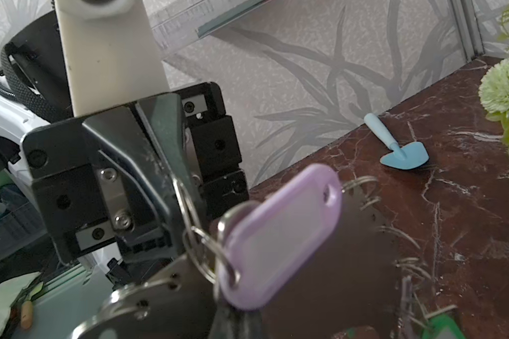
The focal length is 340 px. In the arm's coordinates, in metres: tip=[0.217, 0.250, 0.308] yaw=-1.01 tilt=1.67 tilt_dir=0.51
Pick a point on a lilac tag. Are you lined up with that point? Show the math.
Lilac tag: at (294, 237)
Going straight down, the gripper lands at: (229, 315)
Offset right in the picture ≈ 0.025 m
Offset up in the picture ≈ 0.004 m
Picture right, in the arm's axes = (cos(yaw), sin(yaw)) = (cos(-1.01), sin(-1.01)) = (0.532, -0.847)
Picture up, in the arm's axes = (-sin(yaw), cos(yaw)) = (0.847, 0.532)
Move = offset right · picture right + offset up · picture up = 0.025 · (0.532, -0.847) + 0.004 · (0.847, 0.532) = (0.017, -0.019) m
Target = tip + move = (0.217, 0.250) + (0.017, -0.019) = (0.234, 0.231) m
Length of the move = √(0.017² + (-0.019)²) = 0.025 m
Lined up (within 0.02 m)? 0.025 ≥ 0.02, so no
